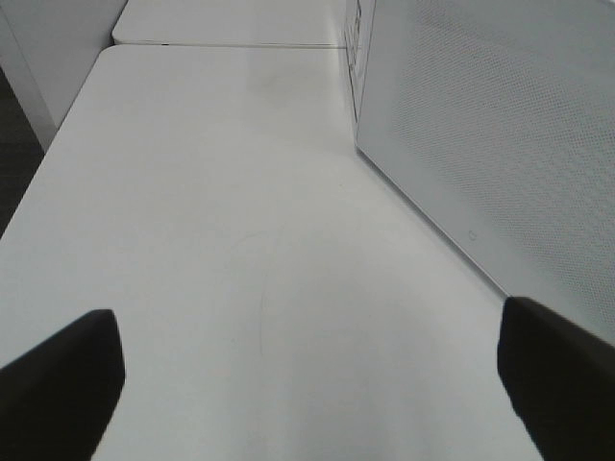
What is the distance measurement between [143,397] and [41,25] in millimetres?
412

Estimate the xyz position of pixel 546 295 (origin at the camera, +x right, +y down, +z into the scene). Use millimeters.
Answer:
(190, 68, 377)

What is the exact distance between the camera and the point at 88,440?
104mm

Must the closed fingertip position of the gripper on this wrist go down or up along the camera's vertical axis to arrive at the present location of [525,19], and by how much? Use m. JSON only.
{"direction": "up", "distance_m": 0.152}

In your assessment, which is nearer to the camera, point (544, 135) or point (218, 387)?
point (544, 135)

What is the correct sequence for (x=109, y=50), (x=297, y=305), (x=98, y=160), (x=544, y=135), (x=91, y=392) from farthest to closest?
(x=109, y=50), (x=98, y=160), (x=297, y=305), (x=544, y=135), (x=91, y=392)

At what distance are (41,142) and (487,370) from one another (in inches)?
21.32

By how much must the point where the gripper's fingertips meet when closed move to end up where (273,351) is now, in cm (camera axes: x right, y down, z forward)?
(-2.6, 8.4, 26.6)

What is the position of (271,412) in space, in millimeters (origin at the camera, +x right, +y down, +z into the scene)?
(-25, 151, 355)

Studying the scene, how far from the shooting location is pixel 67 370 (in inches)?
3.78

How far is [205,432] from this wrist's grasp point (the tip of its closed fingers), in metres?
0.267

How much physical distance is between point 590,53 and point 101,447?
1.324 feet

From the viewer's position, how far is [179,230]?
0.469 metres

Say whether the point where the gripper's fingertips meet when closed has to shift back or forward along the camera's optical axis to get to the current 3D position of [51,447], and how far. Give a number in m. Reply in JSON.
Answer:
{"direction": "back", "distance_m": 0.031}

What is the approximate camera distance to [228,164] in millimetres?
535

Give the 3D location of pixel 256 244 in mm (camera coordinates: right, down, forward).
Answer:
(-48, 34, 460)

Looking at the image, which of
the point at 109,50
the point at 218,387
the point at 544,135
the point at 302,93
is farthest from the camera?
the point at 109,50

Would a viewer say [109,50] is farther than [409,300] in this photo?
Yes

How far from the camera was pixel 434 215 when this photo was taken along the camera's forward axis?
464 millimetres

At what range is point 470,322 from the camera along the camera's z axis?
41.2 cm

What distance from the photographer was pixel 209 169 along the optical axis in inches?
20.79

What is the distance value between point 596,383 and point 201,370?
33.3cm

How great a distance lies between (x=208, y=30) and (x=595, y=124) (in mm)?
595

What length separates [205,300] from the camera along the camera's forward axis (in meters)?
0.417

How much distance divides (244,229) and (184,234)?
59 mm

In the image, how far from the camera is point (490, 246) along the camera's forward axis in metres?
0.413

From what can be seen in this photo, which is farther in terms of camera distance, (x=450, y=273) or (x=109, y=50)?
(x=109, y=50)
